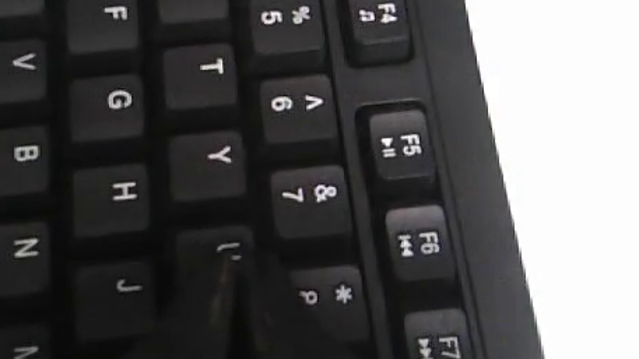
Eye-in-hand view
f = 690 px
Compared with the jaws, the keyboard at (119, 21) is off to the left.
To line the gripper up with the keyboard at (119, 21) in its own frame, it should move 24 millimeters to the left and 48 millimeters up.
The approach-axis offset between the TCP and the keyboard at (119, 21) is 43 millimeters.
